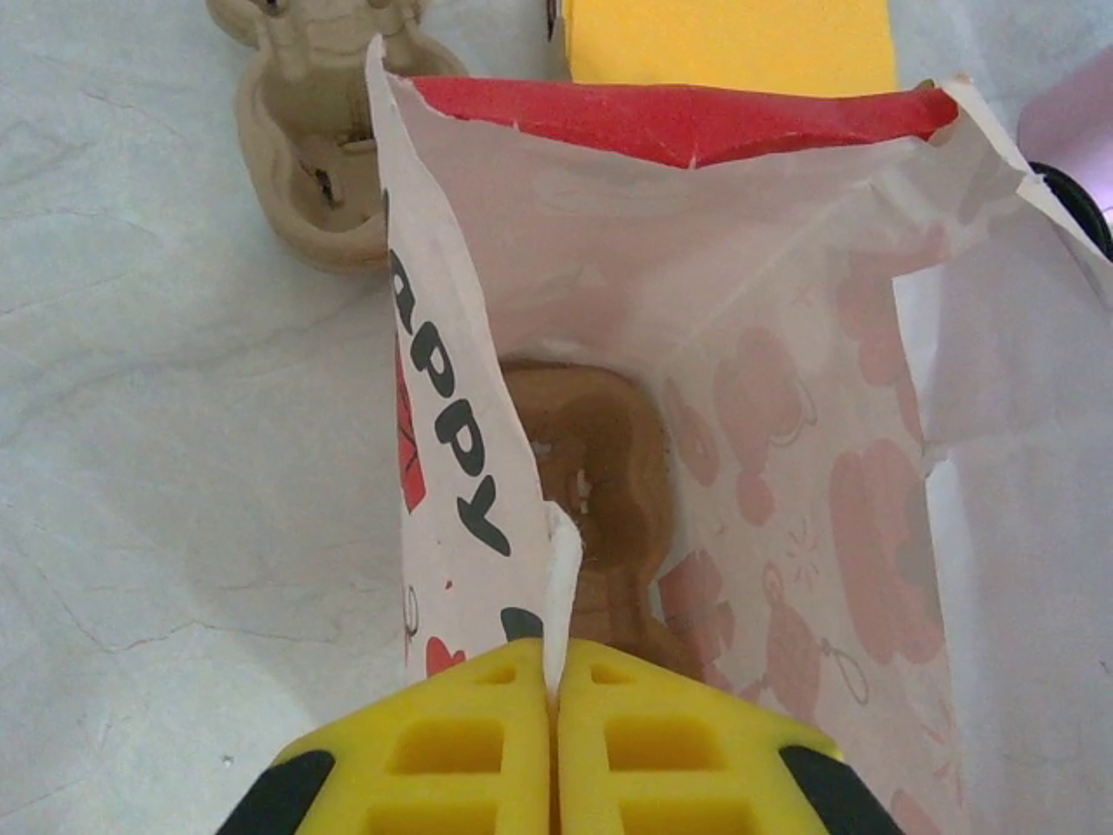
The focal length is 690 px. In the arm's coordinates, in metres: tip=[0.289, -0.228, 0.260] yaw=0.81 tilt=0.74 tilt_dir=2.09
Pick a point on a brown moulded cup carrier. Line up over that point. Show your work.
Brown moulded cup carrier: pixel (583, 470)
Where the gripper would land: (417, 617)
Error right in the image: about 0.076 m
Error up in the image: about 0.070 m
Image right, in the arm's axes = (cos(yaw), sin(yaw)) = (cos(0.81), sin(0.81)) = (0.689, 0.724)
Image up, in the arm's axes = (-sin(yaw), cos(yaw)) = (-0.724, 0.689)
Move = error right * image right + error up * image up = 0.076 * (0.689, 0.724) + 0.070 * (-0.724, 0.689) = (0.002, 0.103) m
Goal = tip + move = (0.289, -0.228) + (0.002, 0.103) = (0.291, -0.125) m
Length of the move = sqrt(0.002^2 + 0.103^2) = 0.103 m
Lined up to begin with (within 0.02 m)? 0.103 >= 0.02, so no
